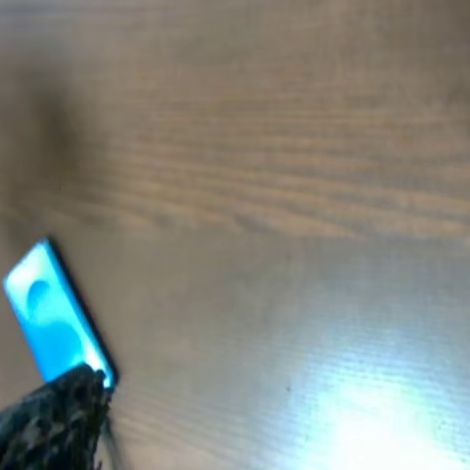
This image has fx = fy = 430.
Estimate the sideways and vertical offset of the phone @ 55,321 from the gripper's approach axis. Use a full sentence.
Move the gripper 22.6 centimeters to the left and 16.9 centimeters down.
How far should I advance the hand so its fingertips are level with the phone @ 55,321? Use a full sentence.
The phone @ 55,321 lies ahead of the gripper tips, along the gripper axis, by 24.7 centimeters.
